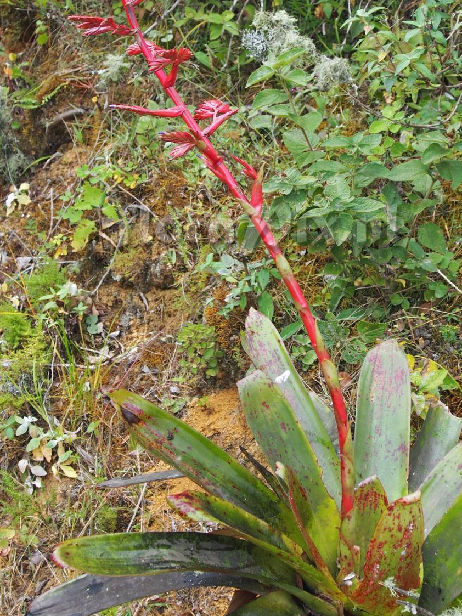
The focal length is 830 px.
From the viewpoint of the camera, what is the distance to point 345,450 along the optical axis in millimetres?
1796

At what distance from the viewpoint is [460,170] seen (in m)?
2.55

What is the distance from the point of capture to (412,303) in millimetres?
2864

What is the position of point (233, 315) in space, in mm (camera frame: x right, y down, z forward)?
(10, 23, 3049)

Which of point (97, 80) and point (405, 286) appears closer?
point (405, 286)

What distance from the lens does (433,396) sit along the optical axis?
7.95ft

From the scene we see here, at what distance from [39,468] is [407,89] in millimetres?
1905

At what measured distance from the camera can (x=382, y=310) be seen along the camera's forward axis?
2.80 m

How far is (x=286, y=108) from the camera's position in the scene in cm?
265

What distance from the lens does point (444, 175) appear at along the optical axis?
2.55 meters

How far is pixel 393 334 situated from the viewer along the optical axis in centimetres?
278

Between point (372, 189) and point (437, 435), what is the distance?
0.96m

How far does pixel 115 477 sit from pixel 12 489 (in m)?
0.42

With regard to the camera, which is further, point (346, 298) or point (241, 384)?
point (346, 298)

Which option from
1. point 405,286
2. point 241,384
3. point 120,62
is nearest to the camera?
point 241,384

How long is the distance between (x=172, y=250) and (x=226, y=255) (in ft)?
1.57

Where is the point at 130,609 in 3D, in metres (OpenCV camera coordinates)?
(-0.31, 0.94, 2.72)

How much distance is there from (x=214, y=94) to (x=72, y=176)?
2.56ft

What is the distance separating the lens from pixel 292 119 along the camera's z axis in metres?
2.67

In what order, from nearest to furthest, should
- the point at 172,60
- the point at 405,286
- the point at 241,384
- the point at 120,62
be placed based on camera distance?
the point at 172,60 → the point at 241,384 → the point at 405,286 → the point at 120,62

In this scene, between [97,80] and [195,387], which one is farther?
[97,80]

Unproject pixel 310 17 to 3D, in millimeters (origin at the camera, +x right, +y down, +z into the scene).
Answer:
(346, -1269, 3516)

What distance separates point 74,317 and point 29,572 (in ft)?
3.21
